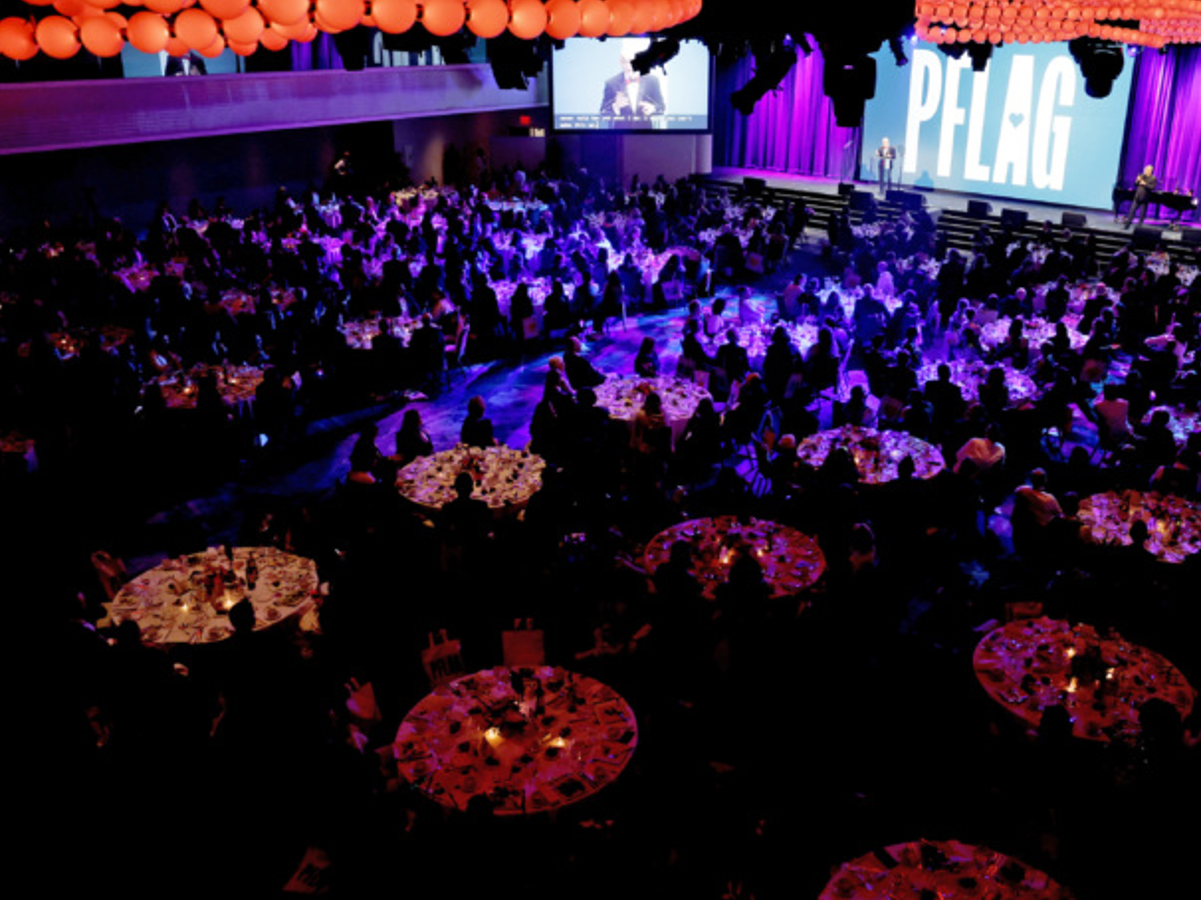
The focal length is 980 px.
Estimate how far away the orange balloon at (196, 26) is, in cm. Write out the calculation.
Edges: (178, 12), (215, 40)
Physical size ~ 13.8 cm
Size in the image = sqrt((215 - 178)**2 + (40 - 12)**2) = 46 px
Distance from the camera = focal length * physical size / size in the image = 980 * 13.8 / 46 = 294.0 cm
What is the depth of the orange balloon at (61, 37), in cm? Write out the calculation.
Edges: (35, 38), (79, 38)
Physical size ~ 14.6 cm
Size in the image = 79 - 35 = 44 px
Distance from the camera = focal length * physical size / size in the image = 980 * 14.6 / 44 = 325.2 cm
